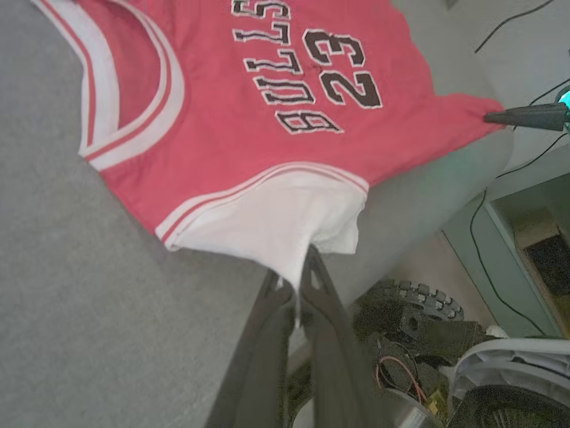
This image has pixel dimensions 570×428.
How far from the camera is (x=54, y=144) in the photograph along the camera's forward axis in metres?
0.18

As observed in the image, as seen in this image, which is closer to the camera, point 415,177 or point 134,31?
point 134,31

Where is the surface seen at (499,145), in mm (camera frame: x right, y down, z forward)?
(400, -129, 524)

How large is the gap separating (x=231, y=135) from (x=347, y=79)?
0.532ft

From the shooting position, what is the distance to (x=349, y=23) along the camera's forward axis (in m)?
0.35

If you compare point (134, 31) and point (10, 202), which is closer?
point (10, 202)

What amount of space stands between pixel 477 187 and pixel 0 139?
1.813 ft

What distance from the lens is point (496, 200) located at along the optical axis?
2.938 feet

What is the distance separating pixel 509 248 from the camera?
865 mm

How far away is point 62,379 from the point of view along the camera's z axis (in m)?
0.16

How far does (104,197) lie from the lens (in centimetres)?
18.6

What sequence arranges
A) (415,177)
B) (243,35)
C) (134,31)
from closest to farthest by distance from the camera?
(134,31)
(243,35)
(415,177)

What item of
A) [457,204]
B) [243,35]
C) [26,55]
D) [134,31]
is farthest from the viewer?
[457,204]

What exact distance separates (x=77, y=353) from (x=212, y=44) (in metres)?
0.25

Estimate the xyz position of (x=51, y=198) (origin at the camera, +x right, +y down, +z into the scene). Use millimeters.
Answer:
(-137, -9, 173)

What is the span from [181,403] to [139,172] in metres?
0.15

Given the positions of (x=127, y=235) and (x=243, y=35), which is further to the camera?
(x=243, y=35)

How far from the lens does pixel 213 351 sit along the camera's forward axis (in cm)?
20.0

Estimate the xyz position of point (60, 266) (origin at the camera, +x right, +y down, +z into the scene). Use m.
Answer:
(-0.129, 0.030, 0.167)

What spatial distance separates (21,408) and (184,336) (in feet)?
0.29

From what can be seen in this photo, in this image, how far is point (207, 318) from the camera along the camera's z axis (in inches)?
7.94

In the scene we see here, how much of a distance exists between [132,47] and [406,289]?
0.59m

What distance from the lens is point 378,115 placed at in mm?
324
